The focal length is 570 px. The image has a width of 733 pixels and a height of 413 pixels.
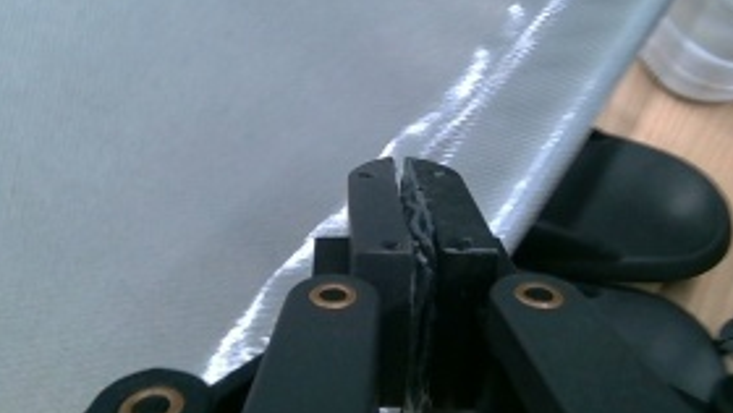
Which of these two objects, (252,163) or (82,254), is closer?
(82,254)

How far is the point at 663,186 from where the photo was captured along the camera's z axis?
318 mm

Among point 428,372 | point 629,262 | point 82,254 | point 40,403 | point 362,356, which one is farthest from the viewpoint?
point 629,262

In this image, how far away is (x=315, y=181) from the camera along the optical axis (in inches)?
6.48

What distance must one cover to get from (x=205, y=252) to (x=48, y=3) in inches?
3.76

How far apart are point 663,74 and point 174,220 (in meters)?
0.375

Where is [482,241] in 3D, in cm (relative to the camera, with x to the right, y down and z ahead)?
(1.7, 0.5, 8.4)

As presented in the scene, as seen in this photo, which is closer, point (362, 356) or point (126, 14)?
point (362, 356)

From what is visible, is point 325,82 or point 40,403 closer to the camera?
point 40,403

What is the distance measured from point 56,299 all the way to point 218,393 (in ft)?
0.286

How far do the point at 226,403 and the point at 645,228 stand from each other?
290mm

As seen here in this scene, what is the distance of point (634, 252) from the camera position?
295 mm

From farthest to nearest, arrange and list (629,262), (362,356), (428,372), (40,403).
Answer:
(629,262)
(40,403)
(428,372)
(362,356)

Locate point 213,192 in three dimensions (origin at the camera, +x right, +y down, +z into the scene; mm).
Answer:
(-43, -4, 159)

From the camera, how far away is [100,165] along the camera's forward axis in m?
0.154

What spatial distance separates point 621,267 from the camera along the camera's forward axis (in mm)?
292

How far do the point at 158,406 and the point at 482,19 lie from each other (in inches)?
6.65

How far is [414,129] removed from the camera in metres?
0.173

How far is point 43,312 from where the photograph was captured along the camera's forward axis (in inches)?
5.07

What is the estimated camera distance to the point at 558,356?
63 millimetres

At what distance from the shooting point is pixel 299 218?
0.160 meters

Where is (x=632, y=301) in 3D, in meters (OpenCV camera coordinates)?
(0.137, 0.049, 0.299)
